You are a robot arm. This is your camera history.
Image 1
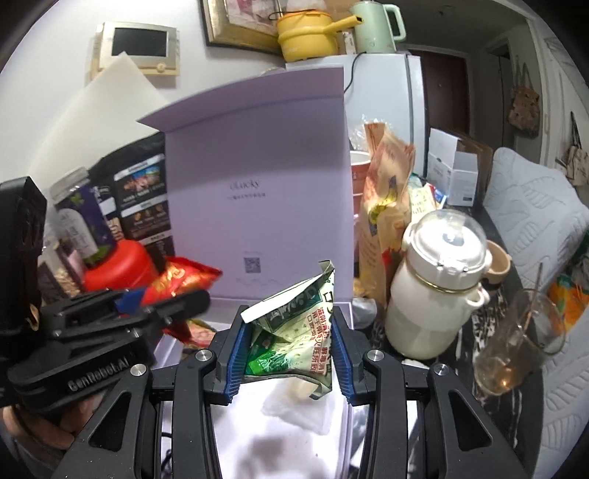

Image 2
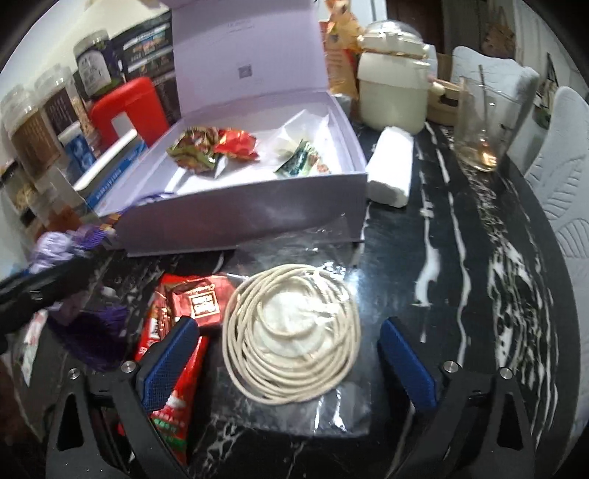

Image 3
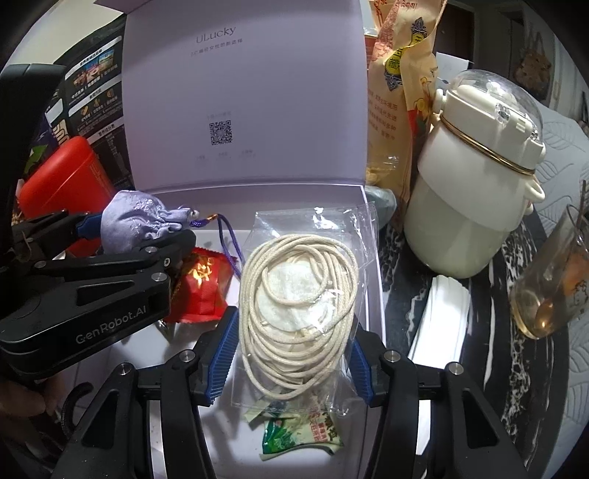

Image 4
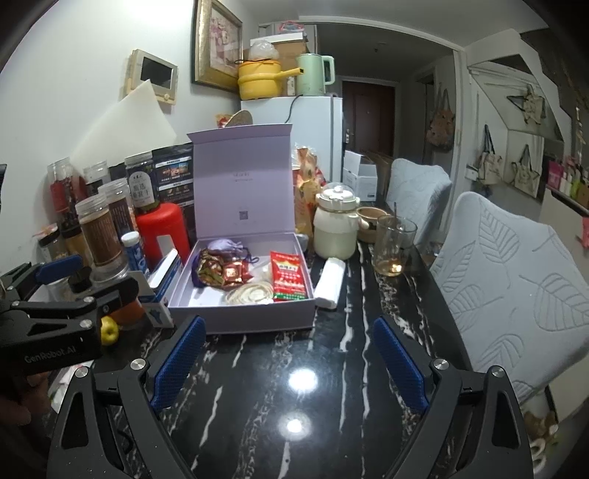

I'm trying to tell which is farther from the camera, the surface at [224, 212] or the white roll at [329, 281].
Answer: The surface at [224, 212]
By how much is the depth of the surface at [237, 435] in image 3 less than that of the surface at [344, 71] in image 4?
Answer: 99.8 inches
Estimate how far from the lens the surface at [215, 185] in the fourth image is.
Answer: 18.2 inches
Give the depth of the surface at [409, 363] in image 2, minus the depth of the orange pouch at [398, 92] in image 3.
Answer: -1.5 inches
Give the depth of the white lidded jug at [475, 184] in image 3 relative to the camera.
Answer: 3.8 inches
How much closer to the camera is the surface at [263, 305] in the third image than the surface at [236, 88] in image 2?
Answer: 5.8 inches
